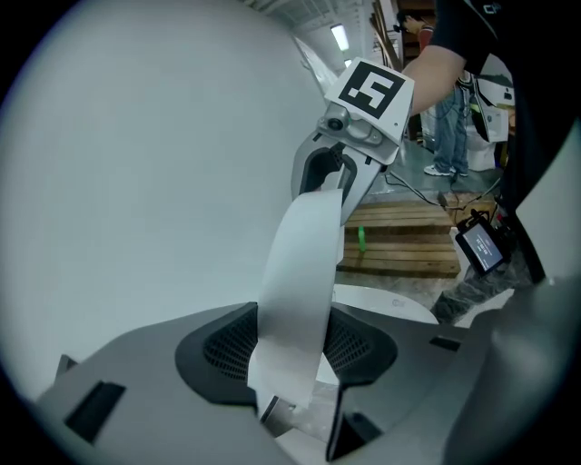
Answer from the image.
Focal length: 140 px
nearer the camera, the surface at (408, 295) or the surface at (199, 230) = surface at (199, 230)
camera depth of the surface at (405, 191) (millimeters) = 1088
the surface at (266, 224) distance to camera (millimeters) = 565
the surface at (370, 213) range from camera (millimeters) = 1204
